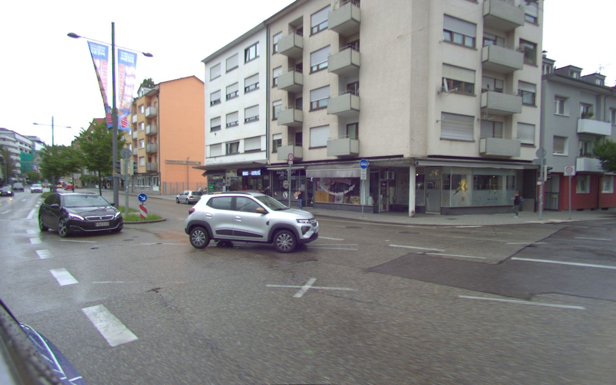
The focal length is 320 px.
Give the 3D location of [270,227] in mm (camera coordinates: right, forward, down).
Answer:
(-802, 7944, 875)

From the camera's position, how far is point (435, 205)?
2116 cm

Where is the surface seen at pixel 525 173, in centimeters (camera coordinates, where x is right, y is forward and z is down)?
(1726, 2490, -139)

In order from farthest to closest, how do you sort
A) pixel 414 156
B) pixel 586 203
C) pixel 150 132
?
pixel 150 132
pixel 586 203
pixel 414 156

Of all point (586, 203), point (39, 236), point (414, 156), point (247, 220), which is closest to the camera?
point (247, 220)

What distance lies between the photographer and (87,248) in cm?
888

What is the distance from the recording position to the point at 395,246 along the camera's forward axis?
9157mm

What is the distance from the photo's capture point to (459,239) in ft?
34.8

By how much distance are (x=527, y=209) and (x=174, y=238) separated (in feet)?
84.3

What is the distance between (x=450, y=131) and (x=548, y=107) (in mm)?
10458

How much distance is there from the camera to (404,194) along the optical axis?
23.0 m

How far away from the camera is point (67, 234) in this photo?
1069 centimetres

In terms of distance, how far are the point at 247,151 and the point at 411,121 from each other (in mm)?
17946

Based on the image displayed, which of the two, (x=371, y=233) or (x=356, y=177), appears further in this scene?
(x=356, y=177)

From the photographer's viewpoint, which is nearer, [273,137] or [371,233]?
[371,233]

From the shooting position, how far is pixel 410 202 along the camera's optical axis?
19.3 meters

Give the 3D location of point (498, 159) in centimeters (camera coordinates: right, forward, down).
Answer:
(1350, 2211, -215)

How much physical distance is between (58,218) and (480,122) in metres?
22.6

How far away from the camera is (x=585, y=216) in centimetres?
2195

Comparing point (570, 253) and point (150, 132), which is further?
point (150, 132)

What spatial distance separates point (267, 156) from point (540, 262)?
24361mm

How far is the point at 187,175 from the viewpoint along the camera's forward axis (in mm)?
54028

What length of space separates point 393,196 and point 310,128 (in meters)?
8.14
